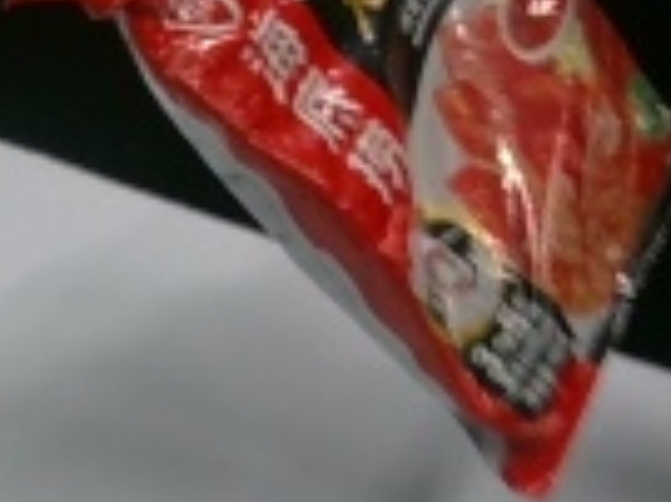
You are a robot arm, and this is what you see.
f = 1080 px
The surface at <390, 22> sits 0.32m from the camera.
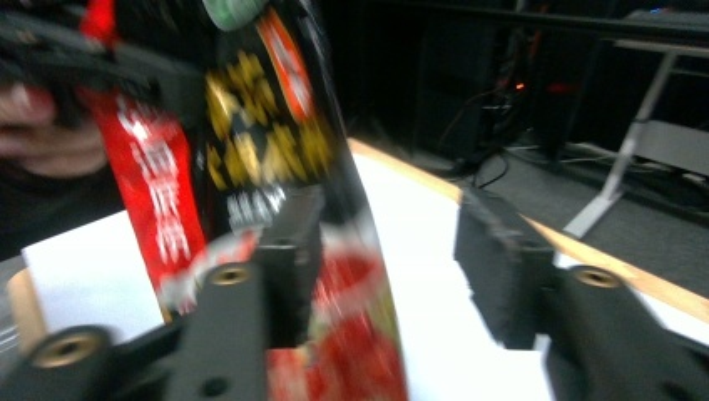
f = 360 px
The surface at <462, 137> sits 1.69m from the camera.
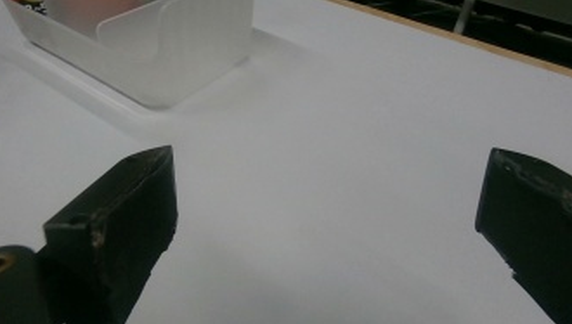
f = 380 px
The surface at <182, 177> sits 0.27m from the camera.
